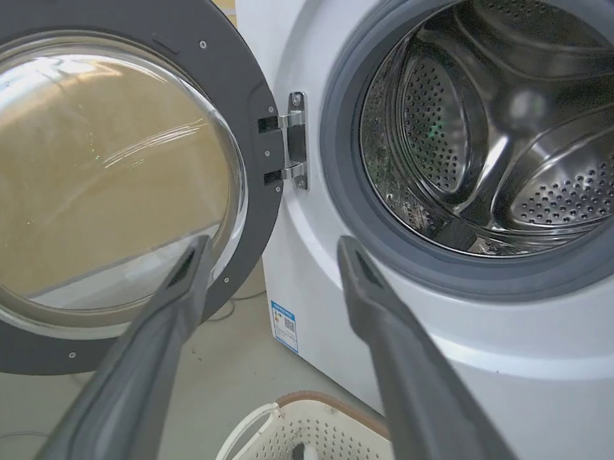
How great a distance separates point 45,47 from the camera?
0.27 m

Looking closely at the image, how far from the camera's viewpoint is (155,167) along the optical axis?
0.36 meters

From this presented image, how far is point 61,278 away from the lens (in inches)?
12.82

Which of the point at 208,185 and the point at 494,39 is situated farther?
the point at 494,39

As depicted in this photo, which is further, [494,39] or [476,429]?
[494,39]

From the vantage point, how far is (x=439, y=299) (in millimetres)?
408

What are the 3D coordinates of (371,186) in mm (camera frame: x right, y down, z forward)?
(100, -68, 503)

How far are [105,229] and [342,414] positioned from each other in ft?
1.32

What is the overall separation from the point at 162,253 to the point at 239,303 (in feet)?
1.72

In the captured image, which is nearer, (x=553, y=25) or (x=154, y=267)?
(x=154, y=267)

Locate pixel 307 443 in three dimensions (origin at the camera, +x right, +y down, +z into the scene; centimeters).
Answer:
(0.1, 33.7, 49.1)

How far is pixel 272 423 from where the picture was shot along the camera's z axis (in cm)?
44.6

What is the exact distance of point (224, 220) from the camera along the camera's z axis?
1.413 ft

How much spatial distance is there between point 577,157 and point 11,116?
81.5 cm

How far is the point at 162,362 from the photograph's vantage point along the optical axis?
0.232ft

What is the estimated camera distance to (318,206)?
1.603 feet

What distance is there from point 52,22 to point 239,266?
36.5cm

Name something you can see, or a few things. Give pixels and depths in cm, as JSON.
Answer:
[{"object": "hinge", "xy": [296, 141], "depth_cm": 45.3}]
